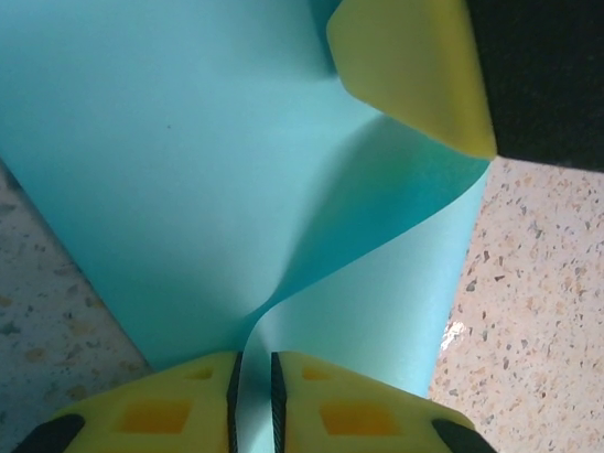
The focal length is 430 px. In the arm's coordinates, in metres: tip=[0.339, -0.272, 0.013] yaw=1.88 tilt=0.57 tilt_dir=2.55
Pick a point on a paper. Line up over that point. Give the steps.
Paper: at (175, 147)
Spot straight below the gripper: (254, 368)
Gap right in the picture ≈ -0.016 m
Gap up in the picture ≈ 0.048 m
Picture right, in the arm's axes = (cos(yaw), sin(yaw)) = (cos(1.88), sin(1.88)) = (-0.304, 0.953)
Picture up, in the arm's axes = (-sin(yaw), cos(yaw)) = (-0.953, -0.304)
Move = gap right * picture right + gap up * picture up = -0.016 * (-0.304, 0.953) + 0.048 * (-0.953, -0.304) = (-0.041, -0.030) m
Target = tip + move = (0.339, -0.272) + (-0.041, -0.030) = (0.298, -0.302) m
Distance to move = sqrt((-0.041)^2 + (-0.030)^2) = 0.051 m
Lined up before the move (within 0.02 m)? 0.051 >= 0.02, so no
